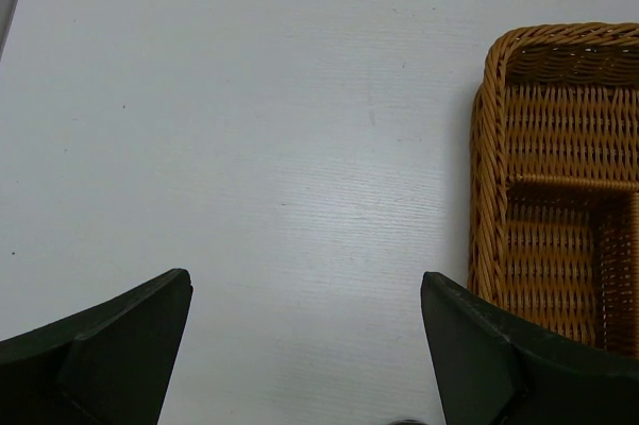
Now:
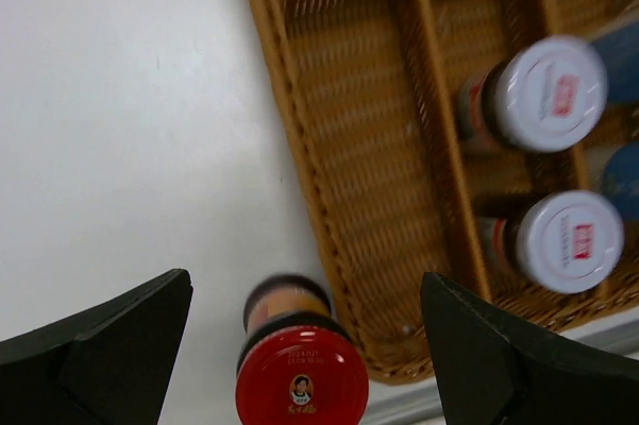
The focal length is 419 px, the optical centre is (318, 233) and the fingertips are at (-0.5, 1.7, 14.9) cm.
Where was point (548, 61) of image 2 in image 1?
out of view
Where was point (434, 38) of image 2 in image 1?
out of view
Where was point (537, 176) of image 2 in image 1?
out of view
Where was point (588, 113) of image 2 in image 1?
out of view
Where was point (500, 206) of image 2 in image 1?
out of view
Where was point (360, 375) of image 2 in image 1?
out of view
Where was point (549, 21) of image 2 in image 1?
out of view
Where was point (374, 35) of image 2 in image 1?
[572, 238]
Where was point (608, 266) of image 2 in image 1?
out of view
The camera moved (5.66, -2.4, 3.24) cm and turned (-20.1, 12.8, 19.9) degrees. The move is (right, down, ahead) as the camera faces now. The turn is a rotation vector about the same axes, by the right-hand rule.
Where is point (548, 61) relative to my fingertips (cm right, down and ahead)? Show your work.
In image 1: out of view, so can't triangulate
Depth by eye ≈ 23.1 cm
Right of the camera ≈ 12.8 cm
Down from the camera ≈ -9.7 cm
From the fingertips = (right, down, depth) − fingertips = (12.8, -9.7, 23.1) − (-0.5, 1.7, 14.9) = (13.3, -11.4, 8.2) cm
Between the fingers? no
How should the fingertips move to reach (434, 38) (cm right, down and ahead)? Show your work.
In image 1: out of view, so can't triangulate
Depth by eye ≈ 26.4 cm
Right of the camera = (x − centre x) × depth ÷ focal length = (434 − 318) × 26.4 ÷ 419 = 7.3 cm
Down from the camera = (y − centre y) × depth ÷ focal length = (38 − 233) × 26.4 ÷ 419 = -12.3 cm
From the fingertips = (right, down, depth) − fingertips = (7.3, -12.3, 26.4) − (-0.5, 1.7, 14.9) = (7.8, -14.0, 11.5) cm
Between the fingers? no
